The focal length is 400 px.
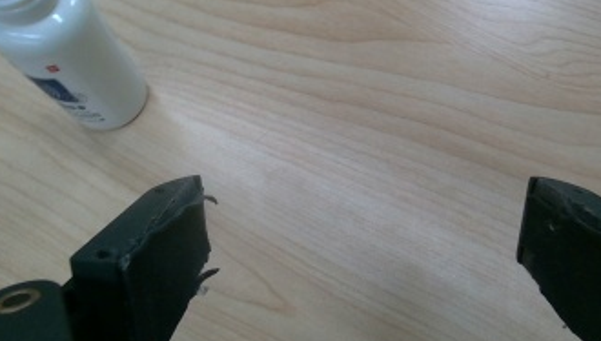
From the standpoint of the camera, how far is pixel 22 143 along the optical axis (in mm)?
162

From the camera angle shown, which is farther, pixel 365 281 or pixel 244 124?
pixel 244 124

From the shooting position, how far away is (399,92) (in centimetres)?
16.6

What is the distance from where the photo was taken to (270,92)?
0.17m

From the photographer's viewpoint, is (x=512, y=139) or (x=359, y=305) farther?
(x=512, y=139)

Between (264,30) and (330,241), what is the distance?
9.9 centimetres

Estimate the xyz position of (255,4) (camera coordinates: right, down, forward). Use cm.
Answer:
(-2.0, -7.6, 18.5)

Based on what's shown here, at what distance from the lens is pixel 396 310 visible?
5.26 inches

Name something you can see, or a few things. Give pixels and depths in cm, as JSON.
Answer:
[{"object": "bottle", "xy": [73, 57], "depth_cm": 12.5}]

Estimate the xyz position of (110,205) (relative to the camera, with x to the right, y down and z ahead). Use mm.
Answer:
(-70, 13, 151)

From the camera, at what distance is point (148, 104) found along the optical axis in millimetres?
167

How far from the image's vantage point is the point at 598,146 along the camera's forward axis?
15.4 centimetres

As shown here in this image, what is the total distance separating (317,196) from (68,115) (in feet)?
0.35

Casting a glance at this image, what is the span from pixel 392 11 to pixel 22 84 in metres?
0.16

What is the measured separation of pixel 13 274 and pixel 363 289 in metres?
0.12

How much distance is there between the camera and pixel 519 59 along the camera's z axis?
0.561 feet

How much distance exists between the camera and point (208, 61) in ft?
0.57

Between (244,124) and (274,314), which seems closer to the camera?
(274,314)
